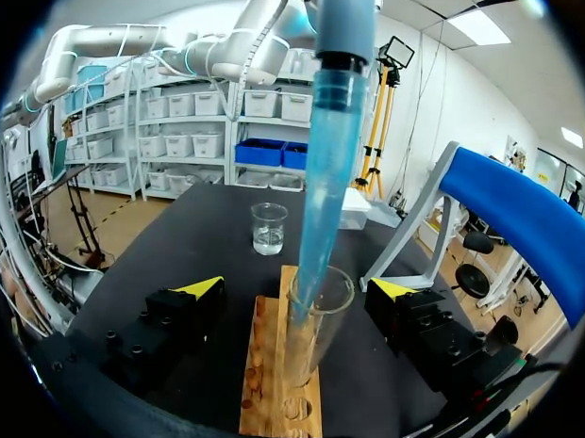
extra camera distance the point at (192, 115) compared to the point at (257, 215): 4.1ft
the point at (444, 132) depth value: 6.4ft
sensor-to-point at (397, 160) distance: 7.2ft
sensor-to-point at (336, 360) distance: 0.7ft
